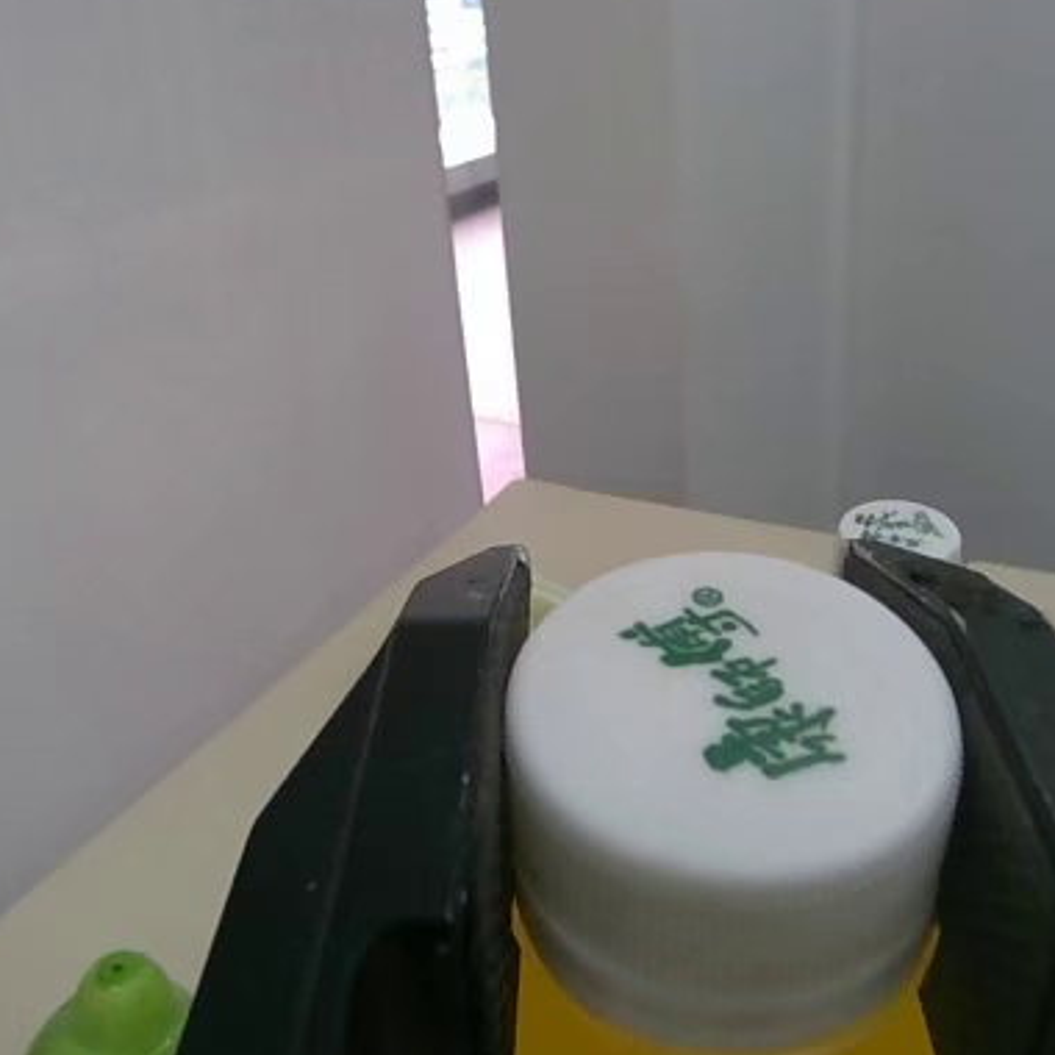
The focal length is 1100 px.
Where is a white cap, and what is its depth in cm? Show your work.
Location: (734, 731)
Edges: (732, 556), (732, 1048)
Size in the image = 1048 − 556 = 492 px
True size ≈ 3.4 cm
Distance = focal length × true size ÷ size in the image = 1100 × 3.4 ÷ 492 = 7.6 cm
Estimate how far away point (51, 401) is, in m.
0.659
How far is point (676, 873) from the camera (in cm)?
6.5
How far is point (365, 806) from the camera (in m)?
0.062
